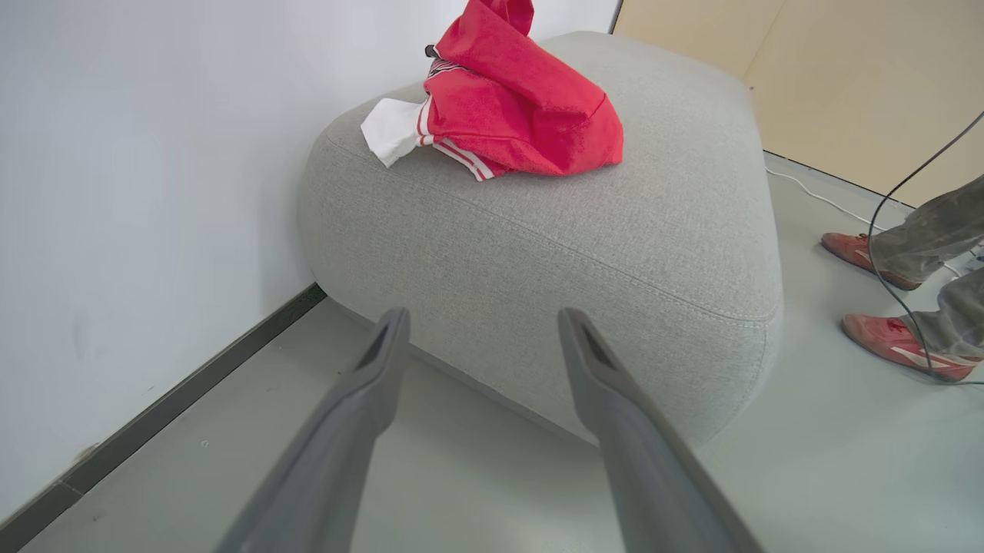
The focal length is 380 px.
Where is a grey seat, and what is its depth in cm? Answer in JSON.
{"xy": [633, 240], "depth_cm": 33.4}
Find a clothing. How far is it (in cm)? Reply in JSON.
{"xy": [513, 114], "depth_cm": 33.2}
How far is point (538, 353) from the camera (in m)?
0.381
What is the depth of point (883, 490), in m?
0.560
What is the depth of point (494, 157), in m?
0.330
